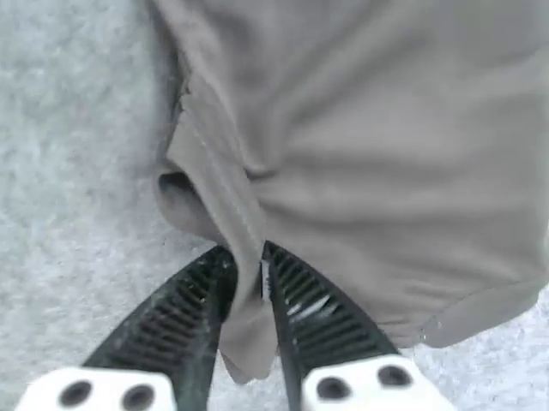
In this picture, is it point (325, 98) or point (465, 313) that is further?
point (465, 313)

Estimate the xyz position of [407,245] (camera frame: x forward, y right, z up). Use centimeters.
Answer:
(17.4, 6.2, -2.0)

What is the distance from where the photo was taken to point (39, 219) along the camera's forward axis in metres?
0.156

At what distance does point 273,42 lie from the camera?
14.2 cm

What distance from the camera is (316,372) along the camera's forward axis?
0.076 metres

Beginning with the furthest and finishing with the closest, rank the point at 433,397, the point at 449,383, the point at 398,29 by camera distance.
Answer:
the point at 449,383 > the point at 398,29 > the point at 433,397

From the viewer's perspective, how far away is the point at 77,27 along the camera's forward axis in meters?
0.135

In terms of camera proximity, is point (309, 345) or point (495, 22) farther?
point (495, 22)

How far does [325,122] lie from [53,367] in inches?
6.57

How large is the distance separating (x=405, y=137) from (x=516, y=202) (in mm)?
66

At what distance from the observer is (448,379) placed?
0.742ft

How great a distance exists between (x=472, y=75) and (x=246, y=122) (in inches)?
3.69

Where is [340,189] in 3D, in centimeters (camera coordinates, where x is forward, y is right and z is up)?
(16.1, 2.9, 0.5)

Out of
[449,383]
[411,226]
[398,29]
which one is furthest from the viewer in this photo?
[449,383]

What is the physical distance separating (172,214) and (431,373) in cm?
17.5

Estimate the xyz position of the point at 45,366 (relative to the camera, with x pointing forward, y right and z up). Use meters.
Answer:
(0.181, -0.104, -0.077)

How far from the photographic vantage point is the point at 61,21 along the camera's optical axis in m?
0.133

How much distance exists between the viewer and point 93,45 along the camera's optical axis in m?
0.138

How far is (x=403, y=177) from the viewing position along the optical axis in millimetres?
163

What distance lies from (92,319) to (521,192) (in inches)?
7.90

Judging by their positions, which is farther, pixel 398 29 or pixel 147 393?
pixel 398 29

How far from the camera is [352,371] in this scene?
7.6cm

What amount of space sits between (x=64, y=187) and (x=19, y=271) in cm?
4.3
